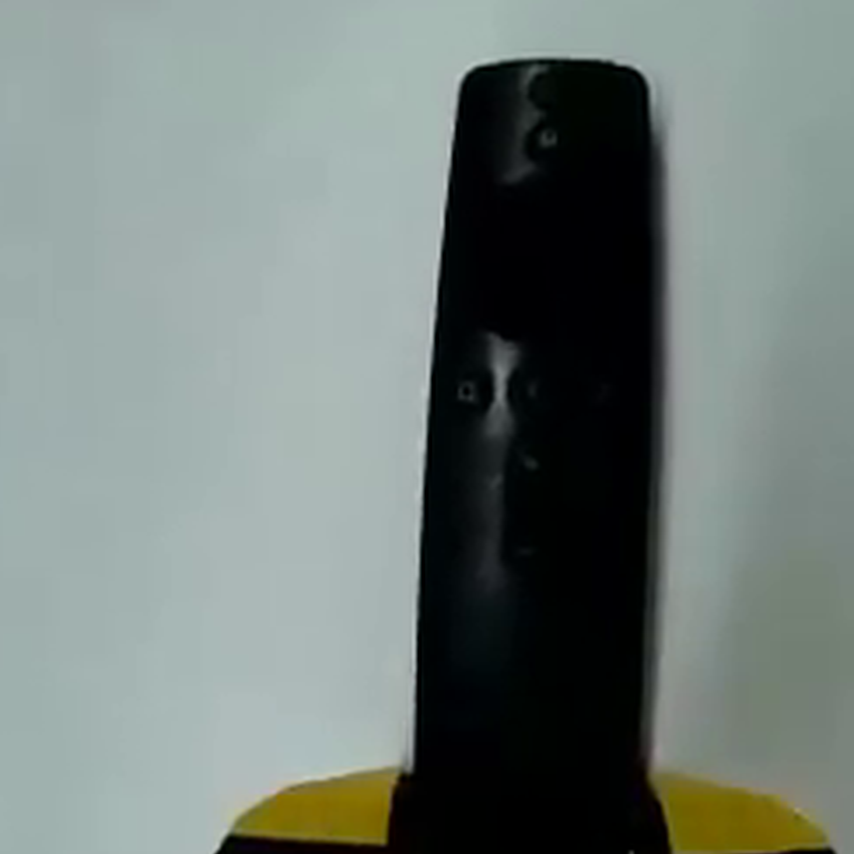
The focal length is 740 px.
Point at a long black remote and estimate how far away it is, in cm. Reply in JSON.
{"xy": [526, 785], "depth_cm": 10.6}
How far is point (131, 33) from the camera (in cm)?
16.0
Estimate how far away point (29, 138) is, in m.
0.156
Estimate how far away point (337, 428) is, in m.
0.137
